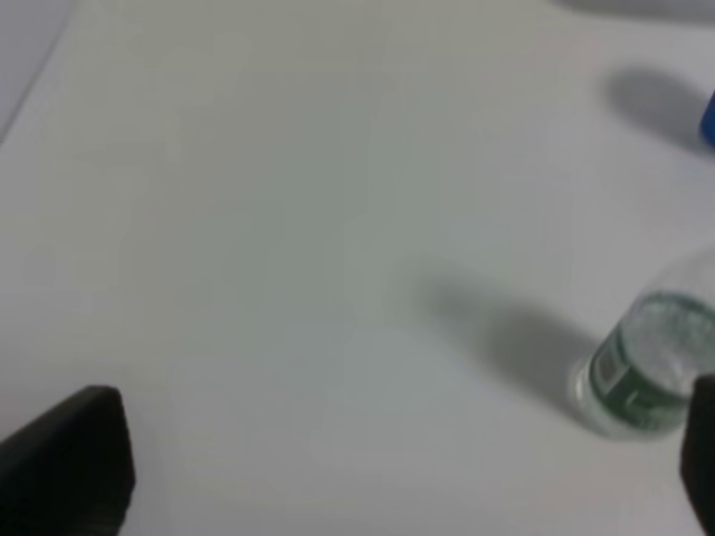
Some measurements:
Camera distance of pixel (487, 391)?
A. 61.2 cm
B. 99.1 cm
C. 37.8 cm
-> C
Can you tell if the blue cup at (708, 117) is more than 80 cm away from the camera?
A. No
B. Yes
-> A
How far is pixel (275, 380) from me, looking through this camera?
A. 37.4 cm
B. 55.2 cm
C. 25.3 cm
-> A
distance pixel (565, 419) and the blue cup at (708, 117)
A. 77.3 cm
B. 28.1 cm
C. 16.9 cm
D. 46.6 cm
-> B
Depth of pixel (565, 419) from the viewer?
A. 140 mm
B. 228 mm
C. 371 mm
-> C
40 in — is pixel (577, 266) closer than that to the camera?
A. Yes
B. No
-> A
